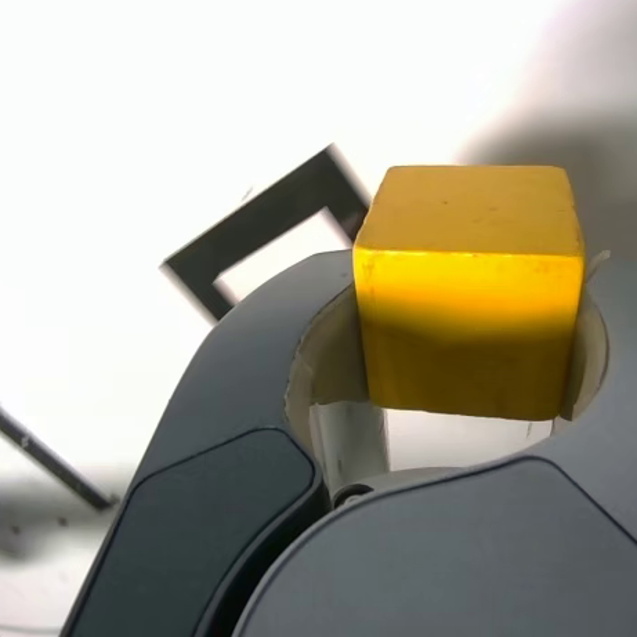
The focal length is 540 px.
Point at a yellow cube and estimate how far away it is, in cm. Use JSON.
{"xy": [469, 288], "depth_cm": 9.3}
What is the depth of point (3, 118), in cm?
21.3
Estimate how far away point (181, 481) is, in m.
0.070
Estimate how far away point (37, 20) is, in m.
0.190
